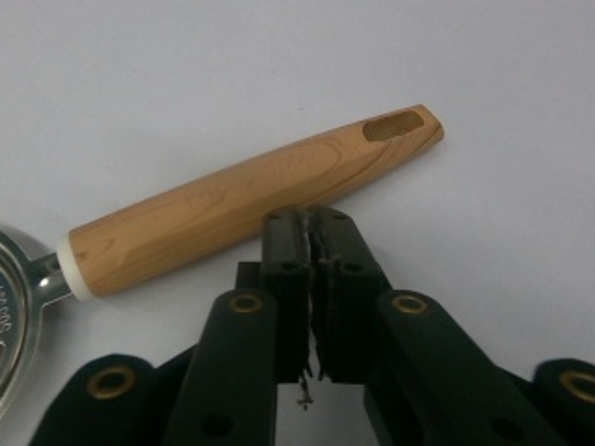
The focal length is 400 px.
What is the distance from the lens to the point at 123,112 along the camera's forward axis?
147 mm

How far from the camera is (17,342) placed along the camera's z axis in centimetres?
9.8

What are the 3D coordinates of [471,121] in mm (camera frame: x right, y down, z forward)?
(64, -38, 155)

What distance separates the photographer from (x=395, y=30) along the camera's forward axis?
0.177 metres

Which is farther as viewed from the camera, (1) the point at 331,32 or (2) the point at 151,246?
(1) the point at 331,32

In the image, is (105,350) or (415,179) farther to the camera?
(415,179)

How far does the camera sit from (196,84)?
155 mm

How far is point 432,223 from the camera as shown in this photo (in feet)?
0.440

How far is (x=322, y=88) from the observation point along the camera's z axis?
158 millimetres

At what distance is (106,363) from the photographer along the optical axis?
0.060m

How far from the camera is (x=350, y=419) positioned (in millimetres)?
108

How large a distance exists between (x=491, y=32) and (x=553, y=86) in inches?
1.40

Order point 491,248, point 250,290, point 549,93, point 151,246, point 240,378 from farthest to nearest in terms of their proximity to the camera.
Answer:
point 549,93 → point 491,248 → point 151,246 → point 250,290 → point 240,378

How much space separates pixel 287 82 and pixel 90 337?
0.115 metres

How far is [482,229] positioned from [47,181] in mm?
146

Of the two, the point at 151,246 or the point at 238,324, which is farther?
the point at 151,246

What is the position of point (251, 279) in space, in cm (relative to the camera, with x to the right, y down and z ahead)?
(-1.0, 1.2, 8.8)

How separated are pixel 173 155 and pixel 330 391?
9.2cm

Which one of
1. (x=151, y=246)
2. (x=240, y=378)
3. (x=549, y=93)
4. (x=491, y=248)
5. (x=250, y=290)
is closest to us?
(x=240, y=378)

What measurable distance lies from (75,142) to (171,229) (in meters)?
0.065

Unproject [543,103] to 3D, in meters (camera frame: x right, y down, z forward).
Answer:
(0.094, -0.046, 0.162)

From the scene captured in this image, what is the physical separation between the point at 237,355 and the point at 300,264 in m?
0.025

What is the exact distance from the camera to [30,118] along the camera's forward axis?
142 millimetres
